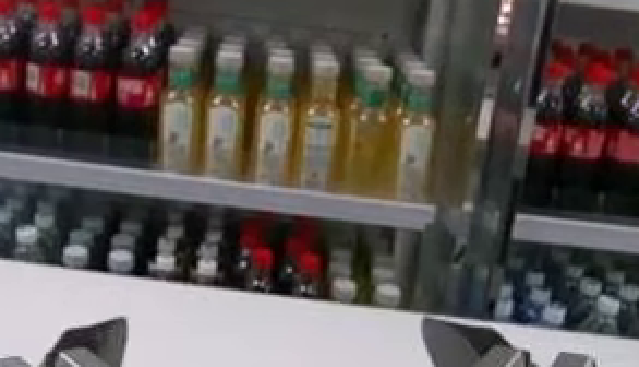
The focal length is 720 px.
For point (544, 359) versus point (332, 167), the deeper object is point (332, 167).
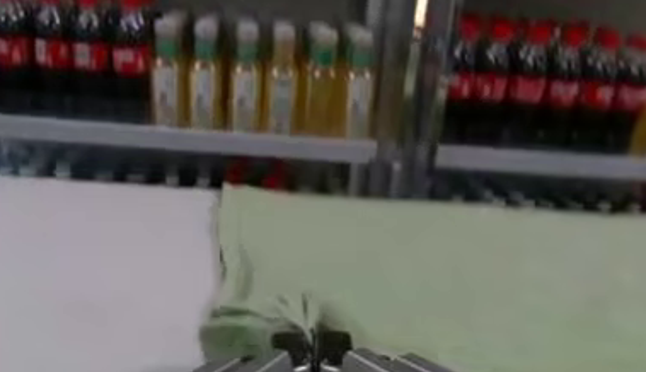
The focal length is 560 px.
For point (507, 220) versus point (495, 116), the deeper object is point (495, 116).
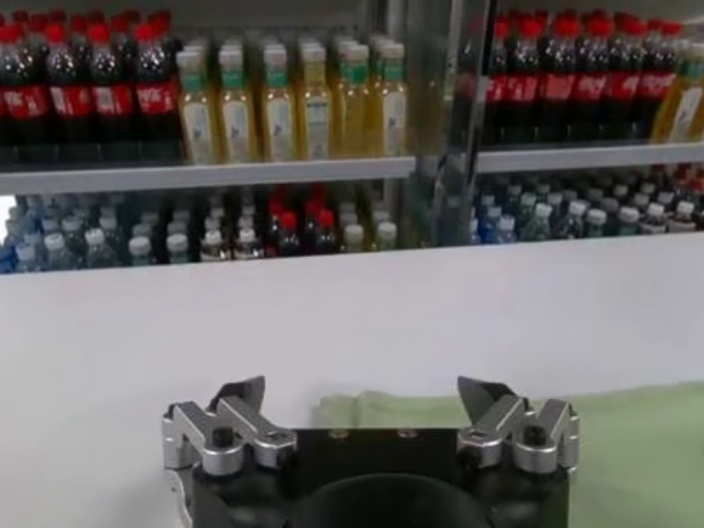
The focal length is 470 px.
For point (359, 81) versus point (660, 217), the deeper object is point (660, 217).
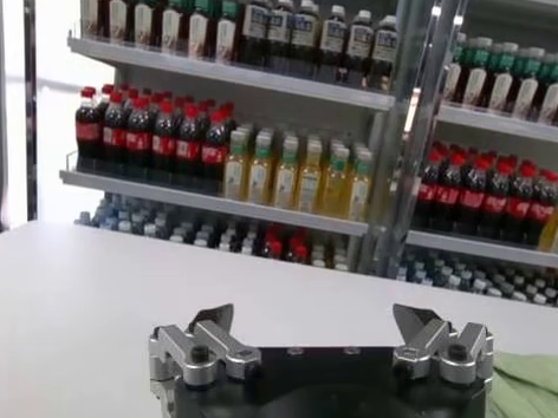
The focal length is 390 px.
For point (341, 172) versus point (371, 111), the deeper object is point (371, 111).
